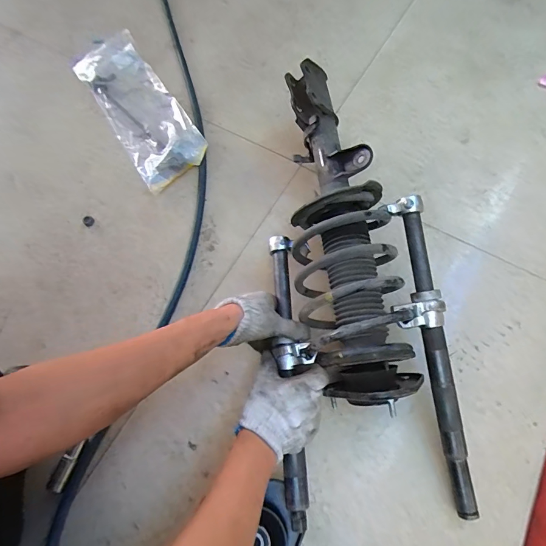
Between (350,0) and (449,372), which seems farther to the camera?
(350,0)

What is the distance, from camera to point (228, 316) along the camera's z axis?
1.544ft

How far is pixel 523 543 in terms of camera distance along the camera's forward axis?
50.5 centimetres

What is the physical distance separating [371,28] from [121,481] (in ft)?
3.51

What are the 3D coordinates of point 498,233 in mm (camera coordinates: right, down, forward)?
(419, -73, 681)

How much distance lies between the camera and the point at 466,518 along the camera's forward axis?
1.658 ft

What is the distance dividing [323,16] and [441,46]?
0.960 ft

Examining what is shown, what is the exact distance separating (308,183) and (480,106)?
419mm

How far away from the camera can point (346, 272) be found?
544 millimetres

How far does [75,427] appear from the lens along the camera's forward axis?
35.5cm

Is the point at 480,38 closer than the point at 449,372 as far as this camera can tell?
No

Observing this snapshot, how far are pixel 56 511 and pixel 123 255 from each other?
41.4 centimetres

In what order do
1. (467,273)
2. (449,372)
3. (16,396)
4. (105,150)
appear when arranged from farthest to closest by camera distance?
(105,150), (467,273), (449,372), (16,396)

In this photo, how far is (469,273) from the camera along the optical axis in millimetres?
657

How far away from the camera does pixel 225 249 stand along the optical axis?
0.69 m

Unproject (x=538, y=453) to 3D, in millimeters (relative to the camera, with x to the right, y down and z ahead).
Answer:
(394, 268, 543)

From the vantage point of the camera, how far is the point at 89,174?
744 millimetres

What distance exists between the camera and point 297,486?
1.581 feet

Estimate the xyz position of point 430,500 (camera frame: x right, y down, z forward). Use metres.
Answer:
(0.228, 0.329, 0.528)

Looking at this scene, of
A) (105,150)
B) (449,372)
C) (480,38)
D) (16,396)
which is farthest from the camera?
(480,38)

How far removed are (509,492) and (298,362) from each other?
35.5 centimetres

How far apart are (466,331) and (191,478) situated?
49.9 centimetres
